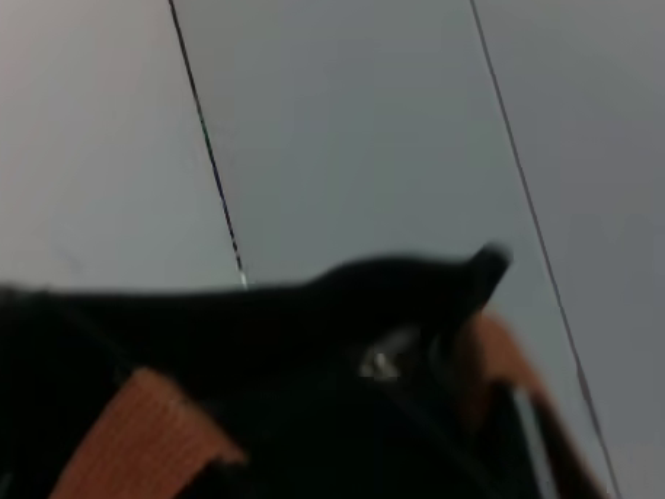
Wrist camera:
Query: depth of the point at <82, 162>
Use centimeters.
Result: Around 84.8 cm.
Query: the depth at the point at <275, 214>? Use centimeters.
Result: Roughly 84.1 cm from the viewpoint.
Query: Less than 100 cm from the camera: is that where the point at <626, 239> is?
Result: yep
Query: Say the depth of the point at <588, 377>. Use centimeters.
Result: That's 56.7 cm.
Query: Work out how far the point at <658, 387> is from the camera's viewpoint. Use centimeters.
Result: About 53.2 cm from the camera.
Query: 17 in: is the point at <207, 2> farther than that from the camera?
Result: yep
